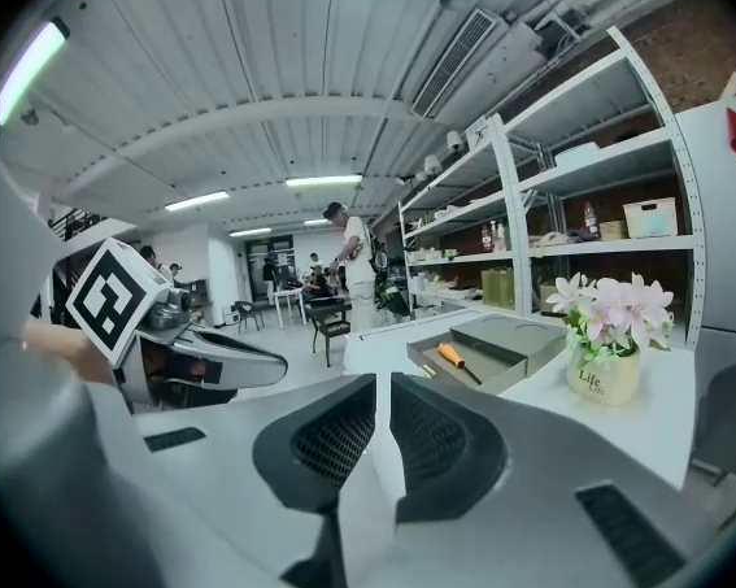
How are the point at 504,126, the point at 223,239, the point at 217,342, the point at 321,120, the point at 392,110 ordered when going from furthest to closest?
the point at 223,239
the point at 321,120
the point at 392,110
the point at 504,126
the point at 217,342

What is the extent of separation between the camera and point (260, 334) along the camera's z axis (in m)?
3.539

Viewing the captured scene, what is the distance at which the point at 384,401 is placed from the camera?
327mm

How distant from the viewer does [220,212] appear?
155.22 inches

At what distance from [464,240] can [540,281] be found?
4.751 feet

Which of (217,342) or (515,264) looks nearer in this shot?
(217,342)

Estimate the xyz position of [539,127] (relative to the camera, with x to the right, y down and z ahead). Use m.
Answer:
(1.125, -1.091, 0.756)

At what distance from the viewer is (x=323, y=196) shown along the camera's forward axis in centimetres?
432.1

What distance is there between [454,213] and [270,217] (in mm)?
4904

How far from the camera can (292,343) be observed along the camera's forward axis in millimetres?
2959

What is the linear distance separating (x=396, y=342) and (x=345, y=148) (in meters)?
3.094

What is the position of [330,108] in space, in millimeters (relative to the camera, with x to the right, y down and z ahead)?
(-419, -1863, 1497)

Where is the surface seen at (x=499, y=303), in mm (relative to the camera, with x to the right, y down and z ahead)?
(999, 83, 1322)

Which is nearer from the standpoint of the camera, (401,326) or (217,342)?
(217,342)

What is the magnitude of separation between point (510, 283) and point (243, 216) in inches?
228.80

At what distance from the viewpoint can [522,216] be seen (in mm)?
959

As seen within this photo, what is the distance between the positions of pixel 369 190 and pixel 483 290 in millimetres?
3772

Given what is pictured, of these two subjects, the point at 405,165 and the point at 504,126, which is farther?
the point at 405,165

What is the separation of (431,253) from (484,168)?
3.753 ft

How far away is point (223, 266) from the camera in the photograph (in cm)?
468.5

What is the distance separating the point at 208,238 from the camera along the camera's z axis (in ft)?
13.558

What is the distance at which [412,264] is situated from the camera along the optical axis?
2.665 metres

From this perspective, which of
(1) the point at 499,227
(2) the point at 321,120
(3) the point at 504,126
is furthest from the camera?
(2) the point at 321,120
